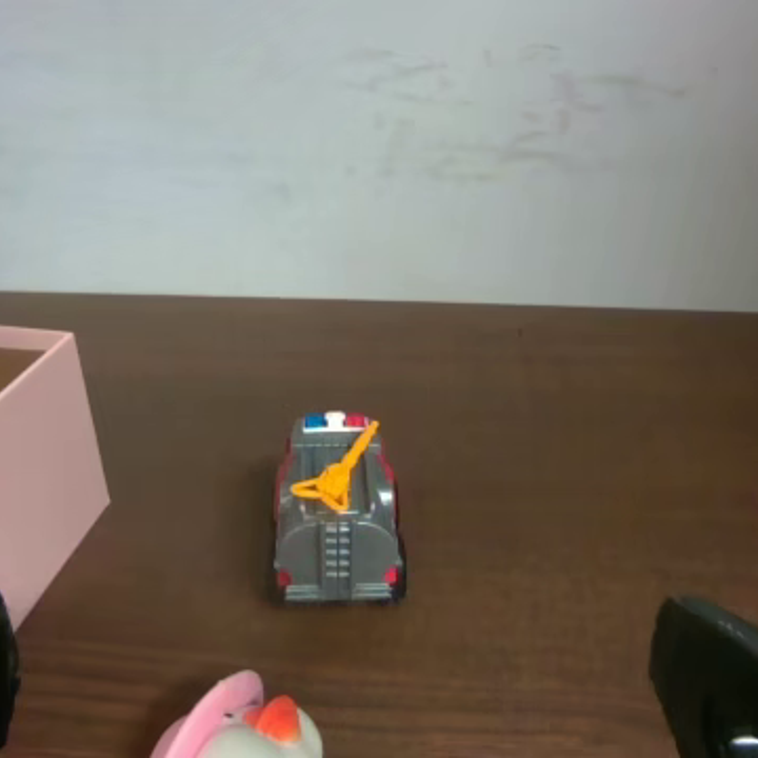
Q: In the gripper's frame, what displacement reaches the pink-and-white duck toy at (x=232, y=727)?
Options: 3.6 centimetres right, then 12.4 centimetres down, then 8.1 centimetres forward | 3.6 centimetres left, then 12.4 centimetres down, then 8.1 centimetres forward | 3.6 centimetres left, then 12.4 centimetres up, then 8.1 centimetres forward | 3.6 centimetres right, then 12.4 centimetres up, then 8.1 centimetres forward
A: 3.6 centimetres left, then 12.4 centimetres down, then 8.1 centimetres forward
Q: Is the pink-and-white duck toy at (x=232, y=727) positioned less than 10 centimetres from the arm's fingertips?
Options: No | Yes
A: No
